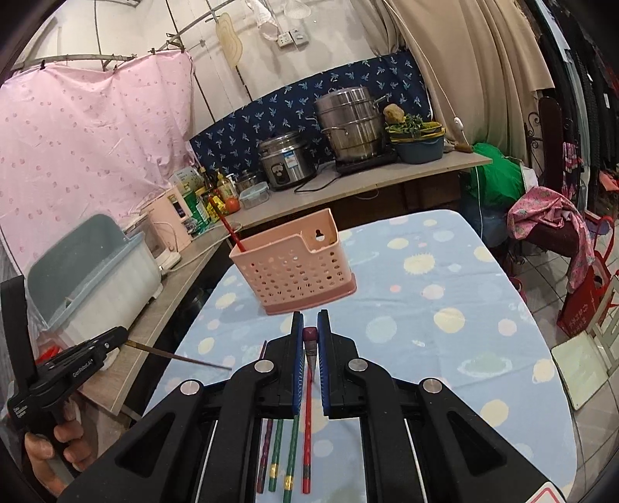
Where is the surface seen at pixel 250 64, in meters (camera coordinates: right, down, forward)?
(-0.374, -1.203, 1.078)

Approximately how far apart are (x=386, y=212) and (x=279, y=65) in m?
1.10

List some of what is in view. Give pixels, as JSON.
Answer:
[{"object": "maroon chopstick", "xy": [310, 334]}]

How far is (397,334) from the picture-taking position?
316 mm

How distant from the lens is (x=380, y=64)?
94.9 centimetres

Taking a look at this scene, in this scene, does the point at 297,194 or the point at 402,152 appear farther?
the point at 297,194

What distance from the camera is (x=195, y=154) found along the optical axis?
1334mm

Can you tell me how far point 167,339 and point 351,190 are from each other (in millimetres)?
906

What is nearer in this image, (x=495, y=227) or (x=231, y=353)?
(x=231, y=353)

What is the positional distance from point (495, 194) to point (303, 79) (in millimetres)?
1129

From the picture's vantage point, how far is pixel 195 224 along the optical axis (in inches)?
39.79

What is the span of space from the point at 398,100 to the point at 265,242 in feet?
3.75

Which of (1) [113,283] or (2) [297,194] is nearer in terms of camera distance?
(1) [113,283]

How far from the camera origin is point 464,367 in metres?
0.23

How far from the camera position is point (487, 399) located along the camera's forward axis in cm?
18.2

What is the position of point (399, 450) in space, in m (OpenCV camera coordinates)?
(0.021, 0.044, 0.040)

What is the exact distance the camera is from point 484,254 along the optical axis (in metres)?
0.36

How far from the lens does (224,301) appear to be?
0.57m
